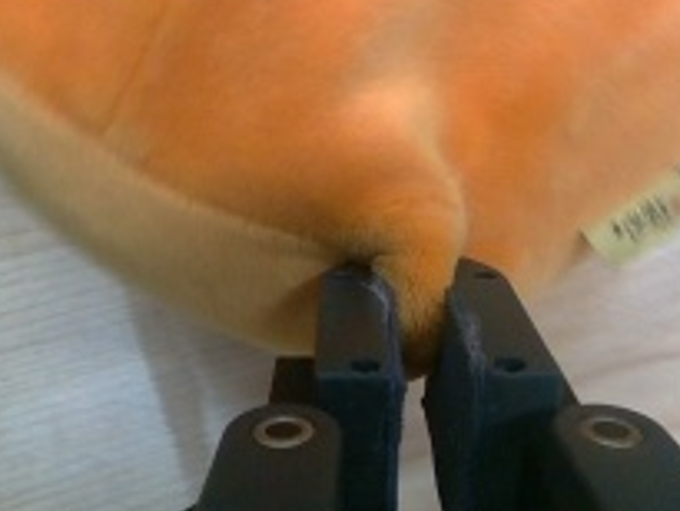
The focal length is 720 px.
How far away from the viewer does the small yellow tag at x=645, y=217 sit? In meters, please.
About 0.151 meters.
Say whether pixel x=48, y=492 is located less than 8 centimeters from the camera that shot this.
Nope.
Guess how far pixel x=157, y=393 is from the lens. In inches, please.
I'd say 5.8 inches.
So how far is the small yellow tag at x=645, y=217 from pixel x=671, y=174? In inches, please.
Approximately 0.5 inches.
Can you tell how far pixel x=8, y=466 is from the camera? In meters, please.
About 0.143 meters from the camera.
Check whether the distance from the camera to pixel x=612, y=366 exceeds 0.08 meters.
Yep.
